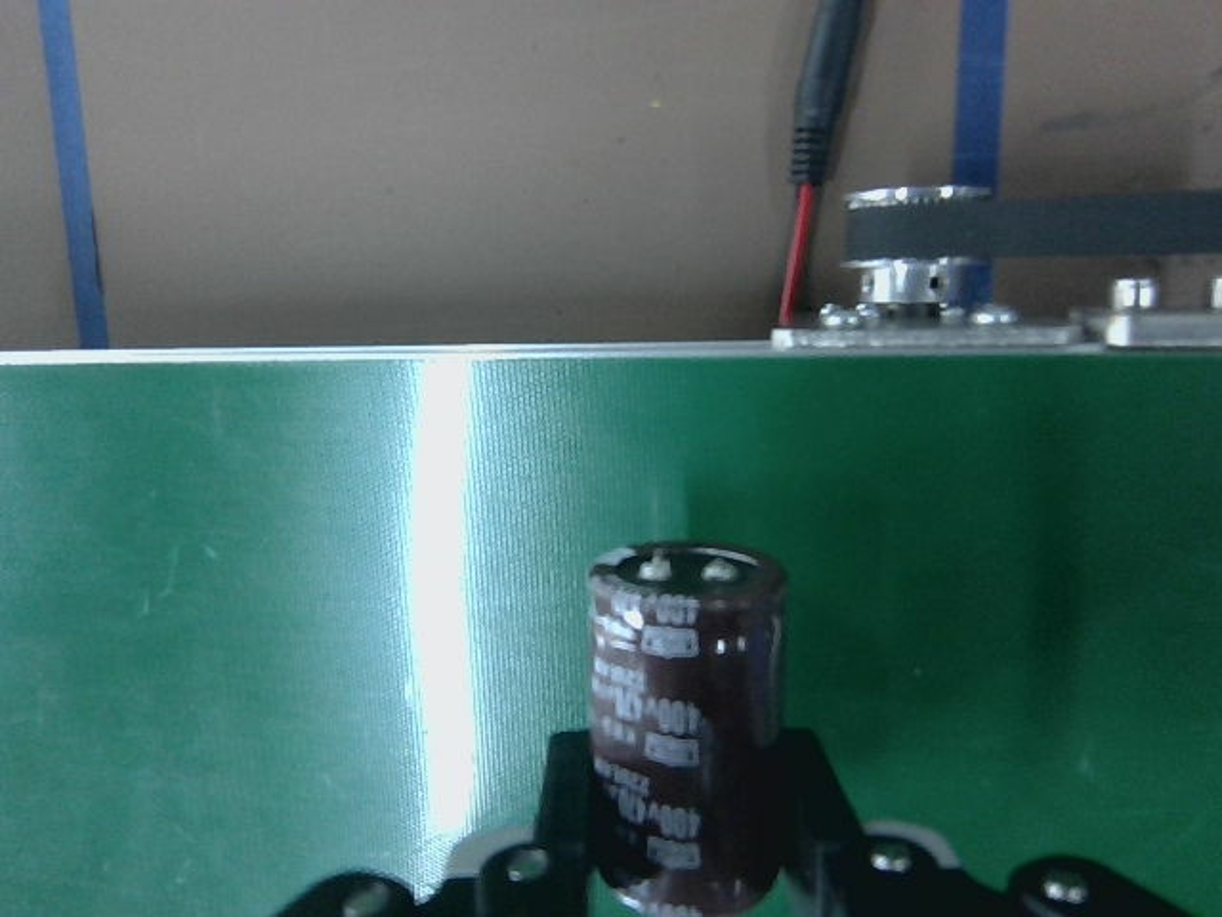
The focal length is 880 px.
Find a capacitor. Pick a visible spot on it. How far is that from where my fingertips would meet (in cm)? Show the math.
Where the fingertips would meet: at (682, 784), depth ≈ 16.0 cm
Capacitor: at (684, 616), depth ≈ 12.7 cm
Ahead = object depth - fingertip depth = 12.7 - 16.0 = -3.3 cm
Right of the fingertips ≈ -0.2 cm
Down from the fingertips ≈ -3.7 cm
Straight-line distance = √(ahead² + right² + down²) = √((-3.3)² + (-0.2)² + (-3.7)²) = 5.0 cm
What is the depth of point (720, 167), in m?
0.213
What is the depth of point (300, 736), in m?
0.193
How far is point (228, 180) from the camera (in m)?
0.243
